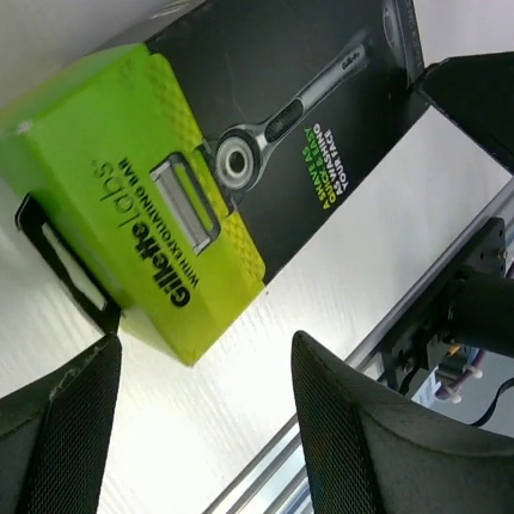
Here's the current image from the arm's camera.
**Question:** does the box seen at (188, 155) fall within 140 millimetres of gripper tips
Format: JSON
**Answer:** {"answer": true}

